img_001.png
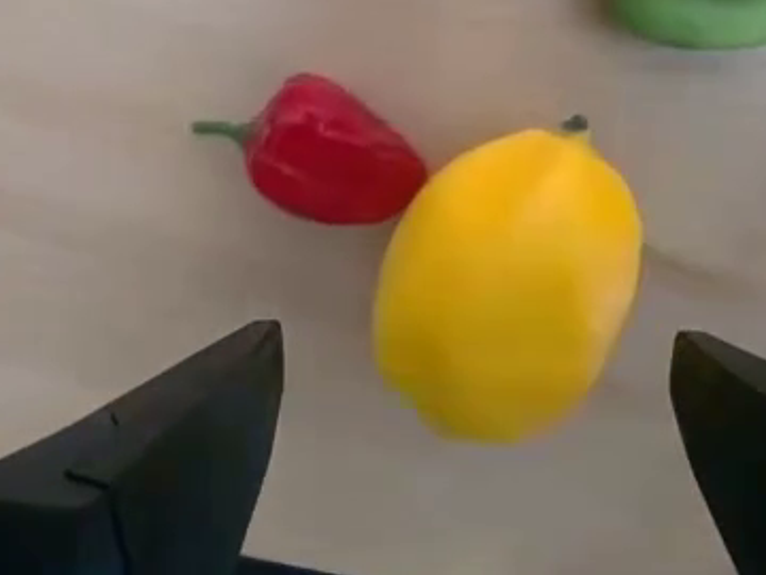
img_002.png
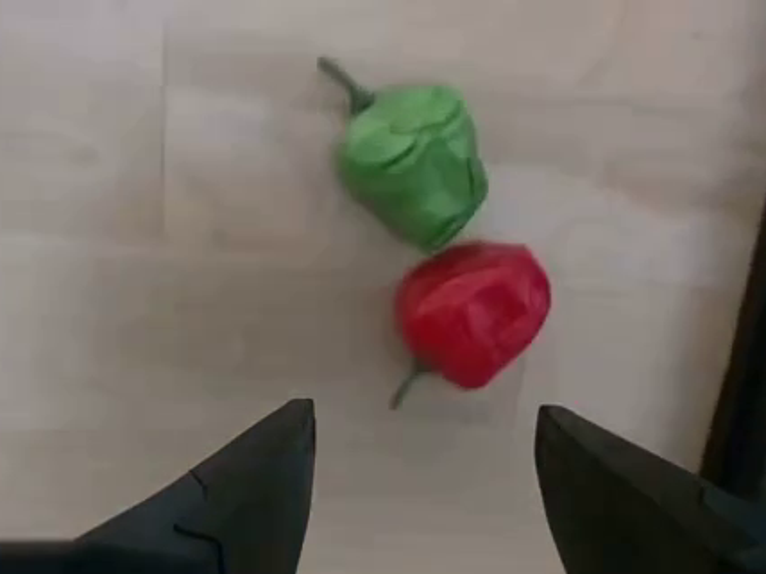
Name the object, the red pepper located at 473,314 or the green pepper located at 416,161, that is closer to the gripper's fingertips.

The red pepper

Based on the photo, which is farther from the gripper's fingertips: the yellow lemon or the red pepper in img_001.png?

The red pepper

